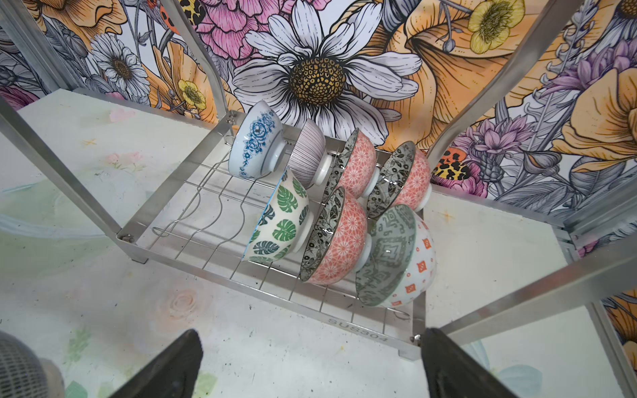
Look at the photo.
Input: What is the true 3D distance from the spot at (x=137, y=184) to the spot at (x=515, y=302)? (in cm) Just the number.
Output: 51.7
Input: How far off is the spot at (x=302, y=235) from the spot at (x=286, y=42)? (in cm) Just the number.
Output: 31.2
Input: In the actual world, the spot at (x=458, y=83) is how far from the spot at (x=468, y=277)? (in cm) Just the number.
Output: 28.4
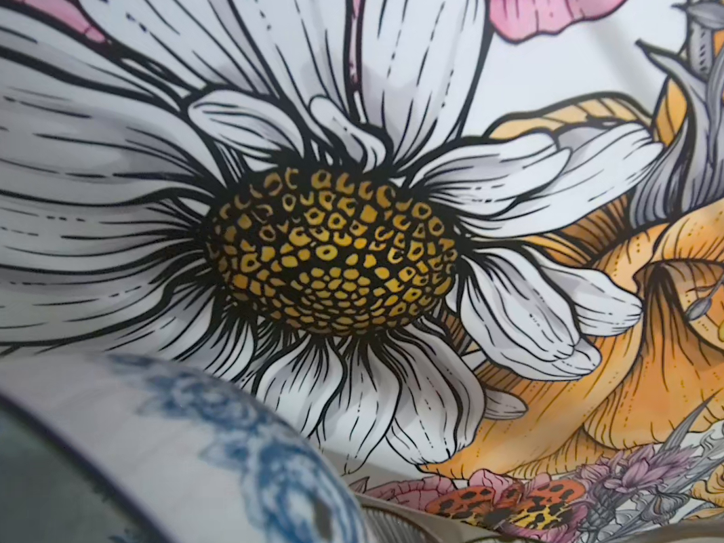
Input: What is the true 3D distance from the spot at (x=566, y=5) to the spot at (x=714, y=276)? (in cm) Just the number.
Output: 16.7
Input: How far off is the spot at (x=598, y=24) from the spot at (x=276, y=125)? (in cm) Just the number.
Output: 11.3
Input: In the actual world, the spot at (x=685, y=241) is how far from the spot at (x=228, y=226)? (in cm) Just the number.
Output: 21.1
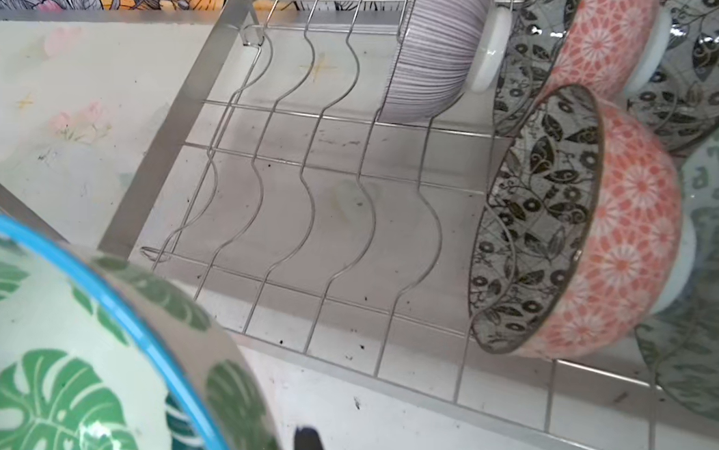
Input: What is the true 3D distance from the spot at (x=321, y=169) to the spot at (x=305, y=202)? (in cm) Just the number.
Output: 3.0
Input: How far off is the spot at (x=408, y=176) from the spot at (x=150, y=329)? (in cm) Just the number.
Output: 29.6
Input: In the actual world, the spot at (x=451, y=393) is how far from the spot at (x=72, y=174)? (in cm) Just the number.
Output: 35.7
